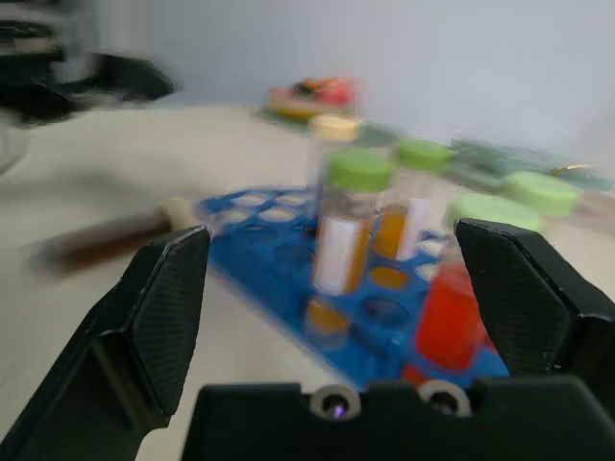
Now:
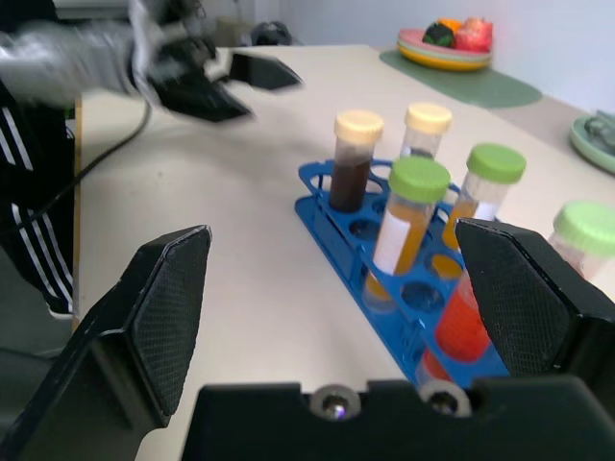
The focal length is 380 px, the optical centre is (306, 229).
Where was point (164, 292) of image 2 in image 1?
on the gripper
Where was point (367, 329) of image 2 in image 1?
[321, 373]
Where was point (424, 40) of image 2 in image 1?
[292, 97]
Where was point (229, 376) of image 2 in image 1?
out of view
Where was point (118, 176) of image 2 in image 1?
out of view
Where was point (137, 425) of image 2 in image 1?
on the gripper
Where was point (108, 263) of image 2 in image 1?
out of view
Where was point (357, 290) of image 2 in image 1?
[298, 328]
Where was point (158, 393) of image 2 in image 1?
on the gripper
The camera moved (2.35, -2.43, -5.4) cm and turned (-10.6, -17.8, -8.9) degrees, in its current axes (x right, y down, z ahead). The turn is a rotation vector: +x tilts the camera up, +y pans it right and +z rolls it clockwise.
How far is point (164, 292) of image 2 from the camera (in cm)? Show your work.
In image 1: it moves with the camera, so can't triangulate
Estimated depth ≈ 7.2 cm
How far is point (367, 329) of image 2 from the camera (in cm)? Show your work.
In image 1: (321, 373)
Lens distortion: small
With the camera's turn undone = (321, 373) rotated by (10.6, 17.8, 8.9) degrees = (423, 312)
Disparity in x = 423 - 367 = 56 px
Pixels from centre = 423 - 306 = 117 px
Depth = (focal length × move right - pixels from centre × move ahead) / disparity = (380 × 2.35 - 117 × (-5.4)) / 56 = (893 - (-631.8)) / 56 = 1524.8 / 56 = 27.2 cm
